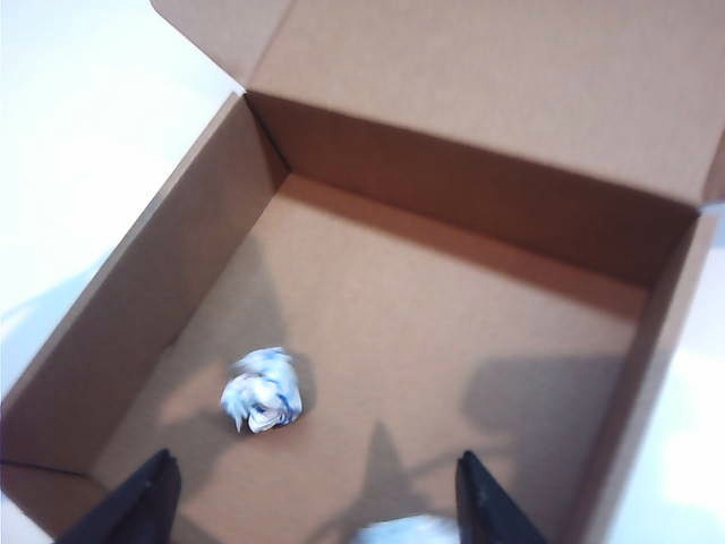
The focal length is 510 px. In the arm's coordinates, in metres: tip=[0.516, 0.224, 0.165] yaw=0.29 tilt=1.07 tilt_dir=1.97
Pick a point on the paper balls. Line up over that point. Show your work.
Paper balls: pixel (262, 390)
Going straight down, the gripper lands at: (408, 516)
Offset right in the image: about -0.061 m
Offset up in the image: about 0.047 m
Image right, in the arm's axes = (cos(yaw), sin(yaw)) = (cos(0.29), sin(0.29)) = (0.958, 0.286)
Image up, in the arm's axes = (-sin(yaw), cos(yaw)) = (-0.286, 0.958)
Move = offset right * image right + offset up * image up = -0.061 * (0.958, 0.286) + 0.047 * (-0.286, 0.958) = (-0.072, 0.028) m
Target = tip + move = (0.516, 0.224) + (-0.072, 0.028) = (0.444, 0.252) m
Distance to move = sqrt((-0.072)^2 + 0.028^2) = 0.077 m
Already lined up (within 0.02 m)? 0.077 >= 0.02, so no
